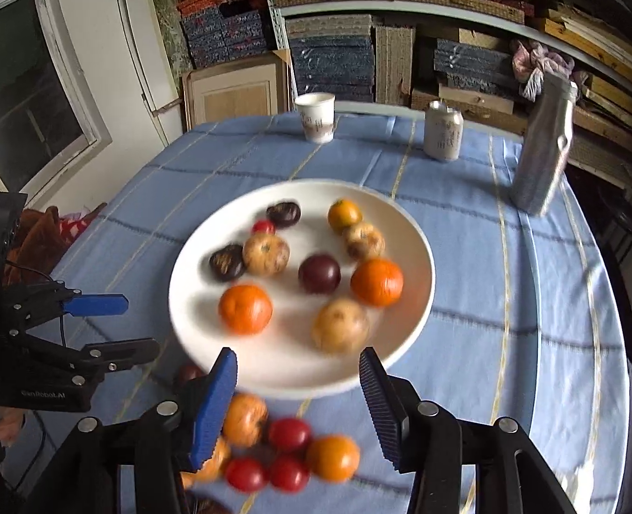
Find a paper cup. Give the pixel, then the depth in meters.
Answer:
(316, 112), 0.462 meters

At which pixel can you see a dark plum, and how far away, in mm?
(319, 273), 251 mm

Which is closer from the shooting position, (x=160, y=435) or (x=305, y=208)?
(x=160, y=435)

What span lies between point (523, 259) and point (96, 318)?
1.790 feet

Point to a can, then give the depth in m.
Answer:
(444, 130), 0.390 m

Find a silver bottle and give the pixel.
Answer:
(541, 146)

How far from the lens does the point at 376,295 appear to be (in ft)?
0.756

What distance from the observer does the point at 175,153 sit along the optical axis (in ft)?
1.875

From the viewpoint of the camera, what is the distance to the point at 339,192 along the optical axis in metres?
0.342

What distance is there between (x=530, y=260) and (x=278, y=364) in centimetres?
30.5

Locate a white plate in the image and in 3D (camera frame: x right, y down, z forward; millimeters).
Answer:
(298, 378), at (-13, 96, 210)

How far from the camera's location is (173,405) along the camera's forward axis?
0.227 feet

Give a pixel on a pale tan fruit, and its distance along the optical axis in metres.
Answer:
[265, 254], 0.273 metres

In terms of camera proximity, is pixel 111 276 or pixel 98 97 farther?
pixel 98 97

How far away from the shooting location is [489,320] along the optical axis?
0.781 ft

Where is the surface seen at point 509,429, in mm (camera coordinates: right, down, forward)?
(61, 51, 61)

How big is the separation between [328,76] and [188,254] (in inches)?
49.75

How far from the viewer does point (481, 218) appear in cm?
33.4

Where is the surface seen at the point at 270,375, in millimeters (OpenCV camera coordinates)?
(-37, 96, 214)

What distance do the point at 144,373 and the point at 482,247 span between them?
0.402 m

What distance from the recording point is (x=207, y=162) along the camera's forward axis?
1.697 feet

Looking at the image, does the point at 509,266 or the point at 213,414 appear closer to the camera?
the point at 213,414

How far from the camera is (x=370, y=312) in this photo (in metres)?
0.252
